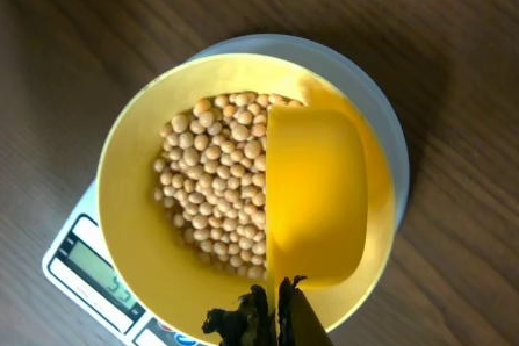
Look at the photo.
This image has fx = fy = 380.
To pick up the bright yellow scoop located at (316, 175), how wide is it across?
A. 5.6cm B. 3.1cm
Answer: B
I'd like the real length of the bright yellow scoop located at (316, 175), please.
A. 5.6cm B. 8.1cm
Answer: A
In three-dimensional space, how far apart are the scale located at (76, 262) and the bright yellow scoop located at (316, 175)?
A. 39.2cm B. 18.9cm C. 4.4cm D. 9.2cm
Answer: B
